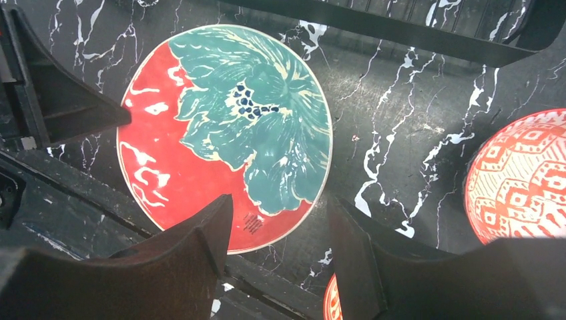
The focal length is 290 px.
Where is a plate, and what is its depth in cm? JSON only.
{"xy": [229, 131], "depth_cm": 28.7}
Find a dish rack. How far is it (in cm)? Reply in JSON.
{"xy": [490, 33], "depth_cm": 24.6}
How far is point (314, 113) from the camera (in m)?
0.260
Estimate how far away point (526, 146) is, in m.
0.236
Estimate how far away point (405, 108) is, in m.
0.264
